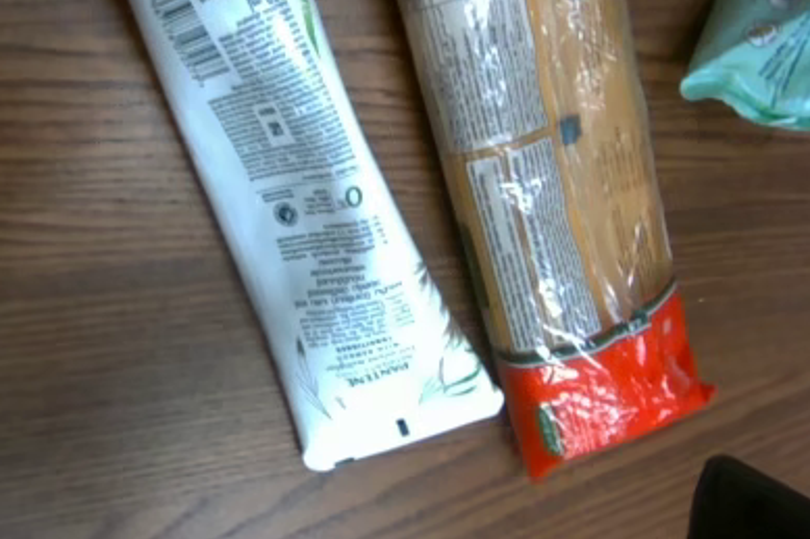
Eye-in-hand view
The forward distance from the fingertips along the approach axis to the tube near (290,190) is 122 millimeters.
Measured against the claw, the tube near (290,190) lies left.
